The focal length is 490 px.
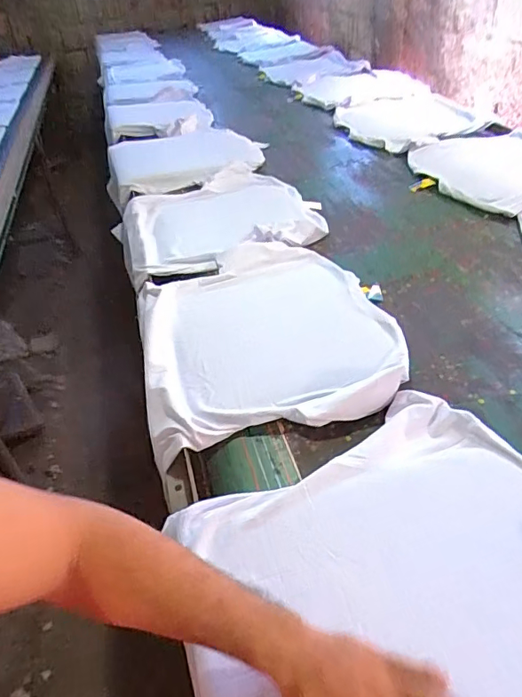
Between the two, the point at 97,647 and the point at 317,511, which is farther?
the point at 97,647

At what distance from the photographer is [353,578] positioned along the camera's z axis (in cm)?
55.9

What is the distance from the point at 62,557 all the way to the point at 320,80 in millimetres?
2438

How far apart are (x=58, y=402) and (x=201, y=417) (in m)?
1.532

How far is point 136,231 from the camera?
137.2 centimetres

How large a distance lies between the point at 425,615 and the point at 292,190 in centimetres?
113.8

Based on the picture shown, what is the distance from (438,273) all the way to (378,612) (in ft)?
2.375

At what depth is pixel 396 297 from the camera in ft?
3.325

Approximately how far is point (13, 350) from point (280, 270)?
1639 millimetres

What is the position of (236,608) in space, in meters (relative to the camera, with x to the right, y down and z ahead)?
(-0.021, 0.228, 0.434)

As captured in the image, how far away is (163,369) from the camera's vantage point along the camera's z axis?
84.7 centimetres

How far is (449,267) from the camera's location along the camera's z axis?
1062 millimetres

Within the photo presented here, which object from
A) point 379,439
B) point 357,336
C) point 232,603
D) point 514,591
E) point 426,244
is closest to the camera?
point 232,603

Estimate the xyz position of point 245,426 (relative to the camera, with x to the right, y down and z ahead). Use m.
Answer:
(-0.024, 0.121, 0.771)

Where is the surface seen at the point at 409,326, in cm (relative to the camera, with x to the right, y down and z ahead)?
(28.2, -4.1, 93.4)

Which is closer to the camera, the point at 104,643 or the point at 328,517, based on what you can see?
the point at 328,517

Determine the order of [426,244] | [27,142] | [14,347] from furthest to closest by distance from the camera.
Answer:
[27,142] → [14,347] → [426,244]

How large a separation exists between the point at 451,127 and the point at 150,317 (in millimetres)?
1356

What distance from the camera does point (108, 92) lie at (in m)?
2.402

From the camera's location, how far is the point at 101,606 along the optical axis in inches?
16.72

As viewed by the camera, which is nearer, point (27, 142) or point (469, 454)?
point (469, 454)

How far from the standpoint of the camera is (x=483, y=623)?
1.704 feet

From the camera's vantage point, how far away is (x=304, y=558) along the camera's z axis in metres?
0.576
